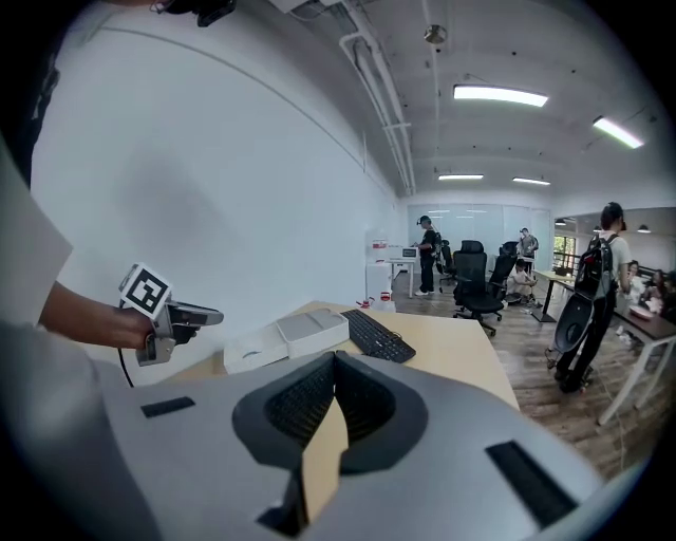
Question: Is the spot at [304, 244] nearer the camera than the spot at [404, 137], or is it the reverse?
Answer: The spot at [304, 244] is in front.

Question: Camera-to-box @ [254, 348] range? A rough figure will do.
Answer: It's roughly 539 millimeters from the lens.

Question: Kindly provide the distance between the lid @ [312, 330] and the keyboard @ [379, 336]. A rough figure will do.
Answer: Somewhere around 260 millimeters.

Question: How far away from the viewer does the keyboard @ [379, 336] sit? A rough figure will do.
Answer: I'd estimate 587 millimeters.

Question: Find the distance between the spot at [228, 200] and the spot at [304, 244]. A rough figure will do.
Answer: I get 515 millimeters.

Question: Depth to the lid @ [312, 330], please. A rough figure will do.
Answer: 557 millimeters, roughly.

